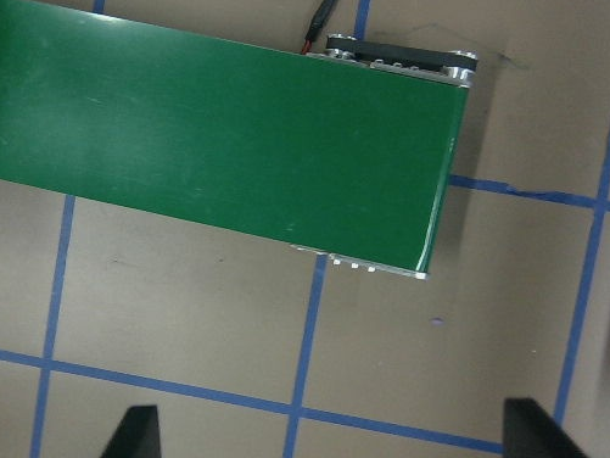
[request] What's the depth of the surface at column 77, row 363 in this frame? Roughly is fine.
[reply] about 54 cm
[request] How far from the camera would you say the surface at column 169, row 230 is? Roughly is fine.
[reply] about 53 cm
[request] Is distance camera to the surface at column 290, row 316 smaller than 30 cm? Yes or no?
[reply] no
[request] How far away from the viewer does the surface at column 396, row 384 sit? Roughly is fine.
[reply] about 54 cm
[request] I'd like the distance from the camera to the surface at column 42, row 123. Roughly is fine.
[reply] about 46 cm
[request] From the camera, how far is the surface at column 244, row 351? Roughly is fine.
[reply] about 54 cm
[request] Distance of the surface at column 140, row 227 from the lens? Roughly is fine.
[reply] about 53 cm
